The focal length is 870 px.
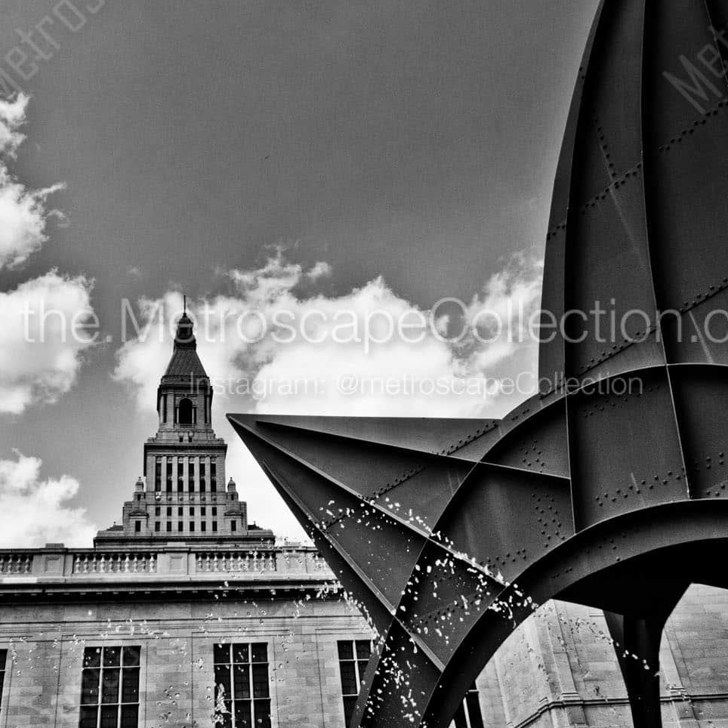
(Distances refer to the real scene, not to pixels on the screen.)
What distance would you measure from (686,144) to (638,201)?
3.06 feet

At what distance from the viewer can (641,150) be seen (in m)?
11.3

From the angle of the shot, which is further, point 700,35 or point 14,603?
point 14,603

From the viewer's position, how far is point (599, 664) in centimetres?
2801

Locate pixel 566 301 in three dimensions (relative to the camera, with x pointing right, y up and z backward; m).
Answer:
(2.83, 0.87, -11.89)

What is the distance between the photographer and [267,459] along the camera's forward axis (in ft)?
47.7

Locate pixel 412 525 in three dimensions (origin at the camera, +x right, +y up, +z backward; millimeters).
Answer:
(706, -2314, -12400)

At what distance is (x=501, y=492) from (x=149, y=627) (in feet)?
65.0

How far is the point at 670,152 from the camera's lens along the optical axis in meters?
11.2

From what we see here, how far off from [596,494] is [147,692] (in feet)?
68.0

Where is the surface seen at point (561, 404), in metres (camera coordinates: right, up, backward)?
(2.68, -0.55, -11.58)

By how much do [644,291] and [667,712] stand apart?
21066 millimetres

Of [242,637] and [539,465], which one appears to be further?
[242,637]

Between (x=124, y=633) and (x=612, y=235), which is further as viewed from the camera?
(x=124, y=633)

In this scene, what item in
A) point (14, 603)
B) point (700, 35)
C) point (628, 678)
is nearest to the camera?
point (700, 35)

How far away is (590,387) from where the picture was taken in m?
11.3

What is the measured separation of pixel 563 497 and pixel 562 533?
1.59ft

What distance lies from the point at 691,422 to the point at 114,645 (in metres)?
22.8

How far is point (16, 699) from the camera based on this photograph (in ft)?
86.5

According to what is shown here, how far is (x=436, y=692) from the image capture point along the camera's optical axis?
37.6ft

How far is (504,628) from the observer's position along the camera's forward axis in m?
11.5

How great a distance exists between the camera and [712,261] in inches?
423

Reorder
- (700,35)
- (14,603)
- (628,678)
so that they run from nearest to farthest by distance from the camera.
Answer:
(700,35) → (628,678) → (14,603)
